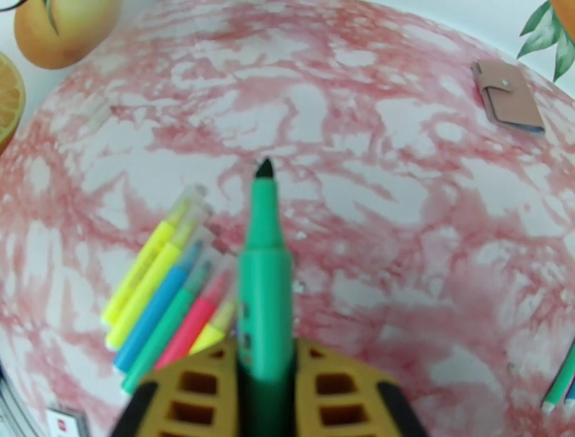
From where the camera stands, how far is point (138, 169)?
26.7cm

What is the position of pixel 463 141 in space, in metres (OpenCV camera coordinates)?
(0.174, -0.060, 0.224)

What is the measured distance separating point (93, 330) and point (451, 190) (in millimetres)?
314

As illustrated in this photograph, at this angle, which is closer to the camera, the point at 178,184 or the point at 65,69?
the point at 178,184

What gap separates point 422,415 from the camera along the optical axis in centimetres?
13.8

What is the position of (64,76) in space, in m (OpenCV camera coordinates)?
(-0.404, -0.255, 0.427)

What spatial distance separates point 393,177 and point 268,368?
19.1cm

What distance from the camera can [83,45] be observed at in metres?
0.440

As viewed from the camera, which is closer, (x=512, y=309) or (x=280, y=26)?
(x=512, y=309)

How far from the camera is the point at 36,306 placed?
0.713ft

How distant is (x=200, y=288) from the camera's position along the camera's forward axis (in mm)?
194

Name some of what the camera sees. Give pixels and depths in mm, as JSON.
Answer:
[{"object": "counter", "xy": [402, 187], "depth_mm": 216}]

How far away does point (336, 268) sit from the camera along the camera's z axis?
0.197m

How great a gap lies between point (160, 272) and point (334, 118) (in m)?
0.192

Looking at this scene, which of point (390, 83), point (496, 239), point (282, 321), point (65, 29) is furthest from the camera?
point (65, 29)

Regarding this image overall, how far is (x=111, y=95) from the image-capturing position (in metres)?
0.341

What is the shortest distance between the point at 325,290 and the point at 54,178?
1.085ft

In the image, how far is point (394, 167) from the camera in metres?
0.224
